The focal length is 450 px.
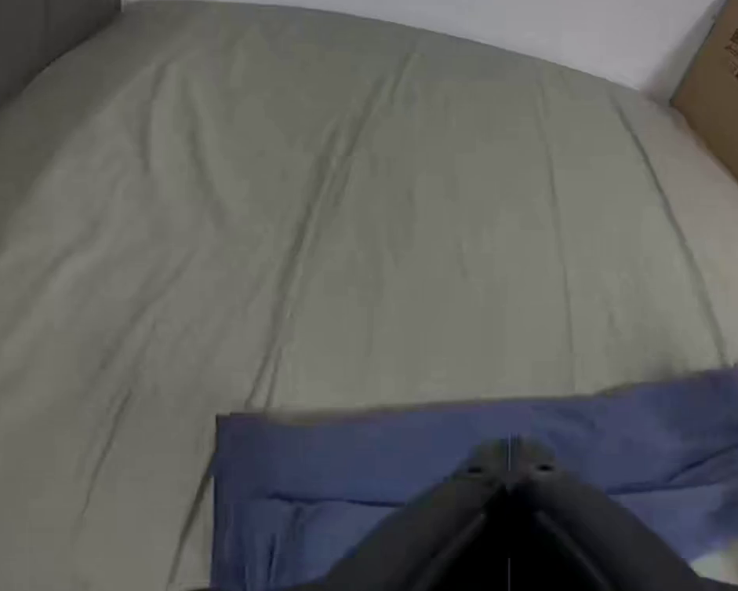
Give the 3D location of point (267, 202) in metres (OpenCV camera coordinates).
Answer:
(-0.108, -0.093, 0.458)

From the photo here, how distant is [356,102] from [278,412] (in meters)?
0.474

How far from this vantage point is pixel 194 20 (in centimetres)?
78.2

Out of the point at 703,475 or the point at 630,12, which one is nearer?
the point at 703,475

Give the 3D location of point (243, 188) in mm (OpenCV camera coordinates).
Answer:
(-138, -109, 467)

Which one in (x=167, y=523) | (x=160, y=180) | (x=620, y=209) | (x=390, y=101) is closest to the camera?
(x=167, y=523)

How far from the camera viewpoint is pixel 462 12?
2.950ft

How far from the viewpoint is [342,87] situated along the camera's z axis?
649mm

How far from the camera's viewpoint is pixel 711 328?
426mm

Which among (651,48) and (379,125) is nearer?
(379,125)

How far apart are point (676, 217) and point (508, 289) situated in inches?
15.20

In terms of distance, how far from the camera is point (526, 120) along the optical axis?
0.687 metres

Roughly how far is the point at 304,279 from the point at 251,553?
0.754 ft

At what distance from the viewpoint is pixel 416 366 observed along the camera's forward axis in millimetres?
359

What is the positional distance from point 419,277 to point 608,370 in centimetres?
20.2

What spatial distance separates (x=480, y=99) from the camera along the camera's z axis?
707mm

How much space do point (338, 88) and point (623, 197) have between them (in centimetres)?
47.2

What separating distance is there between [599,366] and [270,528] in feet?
1.026

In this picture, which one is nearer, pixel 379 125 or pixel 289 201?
pixel 289 201

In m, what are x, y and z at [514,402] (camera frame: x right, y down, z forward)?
(0.114, 0.089, 0.343)

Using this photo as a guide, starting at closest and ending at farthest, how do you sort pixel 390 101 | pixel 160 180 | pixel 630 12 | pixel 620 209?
1. pixel 160 180
2. pixel 620 209
3. pixel 390 101
4. pixel 630 12

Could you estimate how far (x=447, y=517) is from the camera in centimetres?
7.7

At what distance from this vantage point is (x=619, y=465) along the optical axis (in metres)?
0.307
